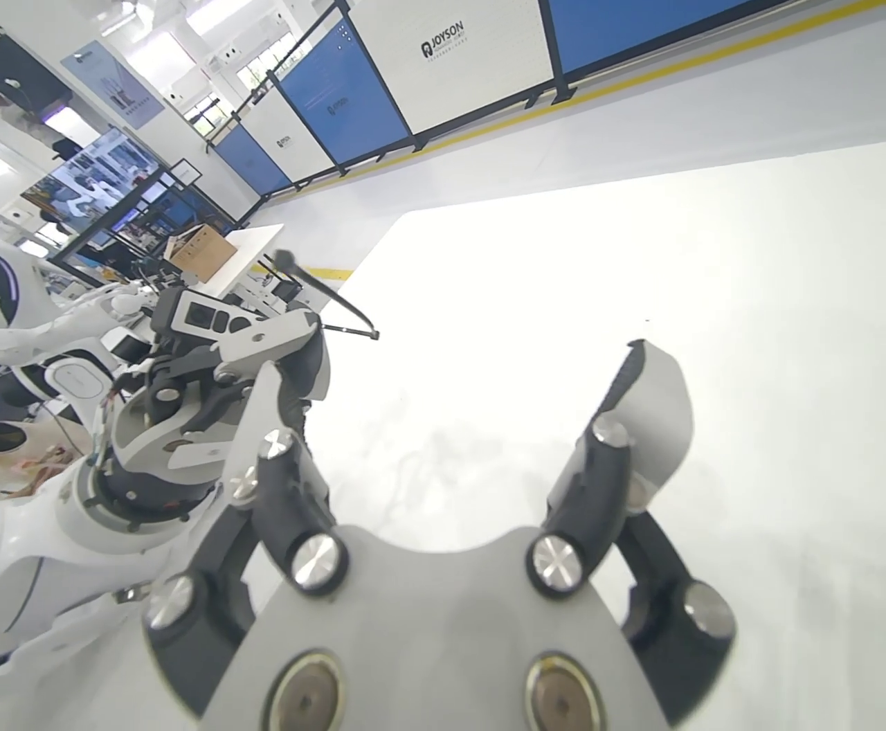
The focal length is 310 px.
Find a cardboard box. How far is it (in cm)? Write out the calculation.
Location: (201, 250)
Edges: (181, 269), (215, 230)
Apparent size = √((215 - 181)² + (269 - 230)²) = 52 px
Real size ≈ 22.4 cm
Depth = focal length · real size / apparent size = 310 · 22.4 / 52 = 133.5 cm
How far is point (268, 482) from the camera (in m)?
0.074
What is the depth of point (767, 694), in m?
0.153
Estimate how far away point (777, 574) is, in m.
0.174
